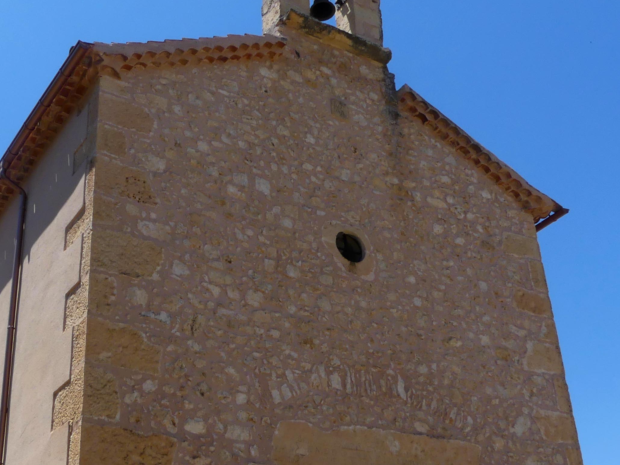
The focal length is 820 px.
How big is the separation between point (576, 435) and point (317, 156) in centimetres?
400

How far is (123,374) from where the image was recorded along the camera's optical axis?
6151 millimetres

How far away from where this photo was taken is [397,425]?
7560 mm

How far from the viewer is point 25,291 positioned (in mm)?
7688

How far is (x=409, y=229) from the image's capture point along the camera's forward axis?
883cm

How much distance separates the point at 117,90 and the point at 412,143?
3573mm

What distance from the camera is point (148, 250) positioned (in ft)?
22.2

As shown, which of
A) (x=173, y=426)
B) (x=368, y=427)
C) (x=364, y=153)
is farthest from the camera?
(x=364, y=153)

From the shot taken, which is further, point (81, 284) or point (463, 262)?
point (463, 262)

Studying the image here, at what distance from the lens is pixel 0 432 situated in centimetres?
718

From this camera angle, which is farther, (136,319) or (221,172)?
(221,172)

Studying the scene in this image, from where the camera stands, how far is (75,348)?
6209 mm

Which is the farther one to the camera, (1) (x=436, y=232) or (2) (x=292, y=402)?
(1) (x=436, y=232)

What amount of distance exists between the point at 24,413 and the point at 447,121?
5.70 meters

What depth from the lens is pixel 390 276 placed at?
328 inches

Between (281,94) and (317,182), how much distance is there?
101 centimetres

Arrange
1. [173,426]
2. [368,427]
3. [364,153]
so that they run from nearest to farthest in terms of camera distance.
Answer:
[173,426] → [368,427] → [364,153]

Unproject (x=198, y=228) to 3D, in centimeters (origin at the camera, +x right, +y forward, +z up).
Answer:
(-97, 717, 4)

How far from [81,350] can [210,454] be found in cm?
129

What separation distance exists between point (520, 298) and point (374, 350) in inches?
92.5

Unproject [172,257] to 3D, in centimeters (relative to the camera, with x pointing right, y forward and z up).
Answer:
(-116, 688, -21)

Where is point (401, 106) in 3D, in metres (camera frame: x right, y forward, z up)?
(1.02, 9.62, 1.41)

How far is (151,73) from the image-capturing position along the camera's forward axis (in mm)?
7653
